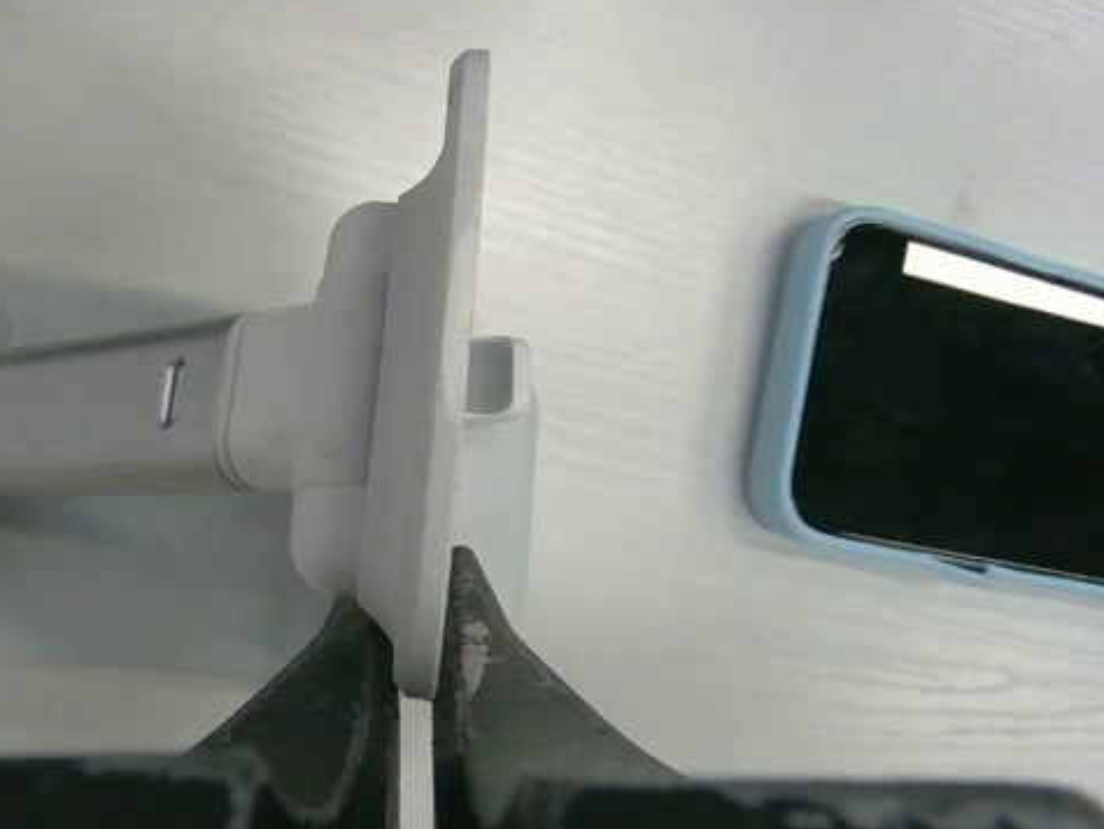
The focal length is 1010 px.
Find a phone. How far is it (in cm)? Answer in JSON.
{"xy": [1016, 429], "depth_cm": 23.3}
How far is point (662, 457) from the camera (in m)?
0.219
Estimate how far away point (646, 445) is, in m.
0.218
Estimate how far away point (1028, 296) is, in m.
0.233
